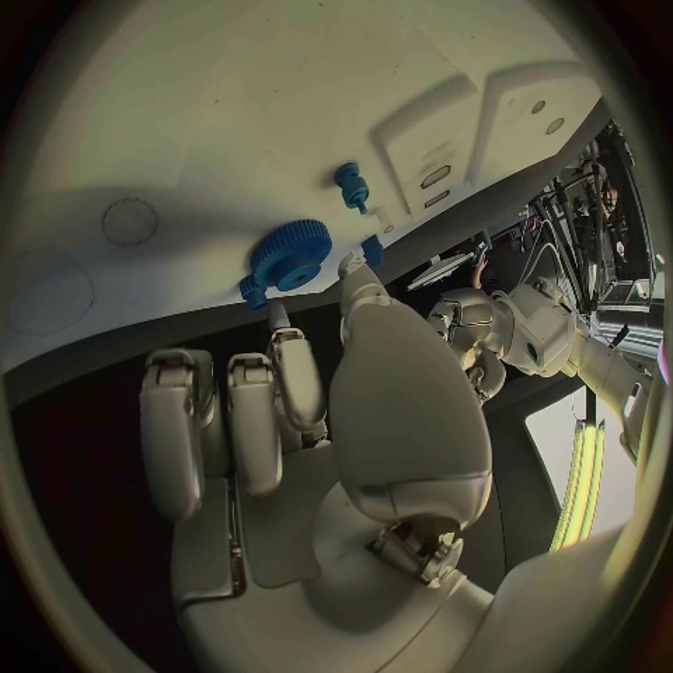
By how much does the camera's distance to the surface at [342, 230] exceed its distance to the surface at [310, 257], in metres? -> 0.023 meters
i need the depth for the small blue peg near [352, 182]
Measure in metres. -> 0.082 meters
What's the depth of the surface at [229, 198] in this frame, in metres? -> 0.066 meters
